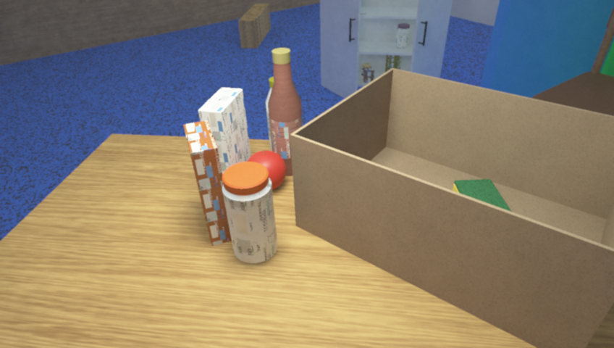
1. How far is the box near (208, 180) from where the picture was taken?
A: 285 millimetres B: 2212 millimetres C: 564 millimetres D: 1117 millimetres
C: 564 millimetres
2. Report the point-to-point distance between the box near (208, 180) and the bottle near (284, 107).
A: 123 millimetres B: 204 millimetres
B: 204 millimetres
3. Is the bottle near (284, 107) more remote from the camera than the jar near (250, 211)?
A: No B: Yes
B: Yes
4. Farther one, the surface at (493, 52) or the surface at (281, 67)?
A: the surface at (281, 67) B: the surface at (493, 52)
B: the surface at (493, 52)
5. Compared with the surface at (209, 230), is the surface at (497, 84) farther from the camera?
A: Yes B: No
A: Yes
